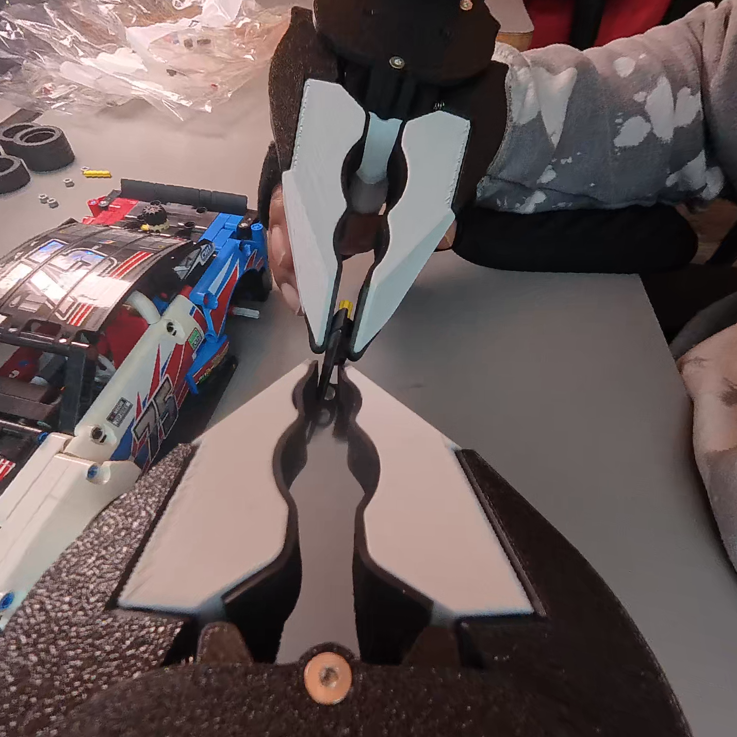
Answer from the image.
The z-distance from the camera to the yellow pin at pixel (97,173) is 375 millimetres.
Seen from the camera, the grey table at pixel (505,397) lies at a depth of 243 millimetres.
The spot at (162,353) is at a depth of 192 millimetres.
Measured from the camera, the farther of the spot at (602,516) and the spot at (377,586) is the spot at (602,516).
The front-to-back separation from the spot at (38,523) back to the spot at (691,398) is 121 millimetres.
Seen from the camera, the spot at (232,309) lies at a depth of 250 millimetres.
Looking through the camera, the spot at (633,51) is about 303 millimetres away.
The straight-line distance between the spot at (377,586) and the yellow pin at pixel (97,173) is 450 millimetres.
